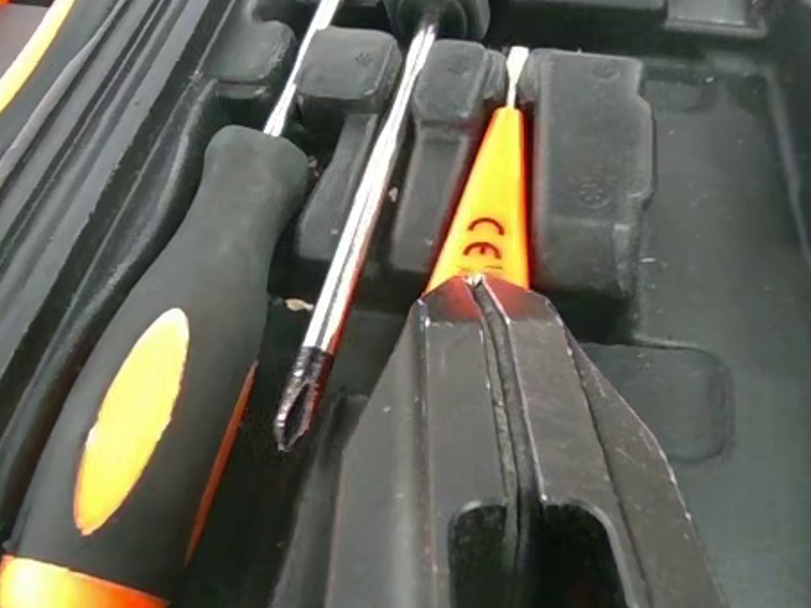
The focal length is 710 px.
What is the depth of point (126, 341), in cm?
9.8
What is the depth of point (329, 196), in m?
0.12
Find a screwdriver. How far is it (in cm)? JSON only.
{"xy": [135, 456], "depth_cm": 8.9}
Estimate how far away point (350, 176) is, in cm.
12.1
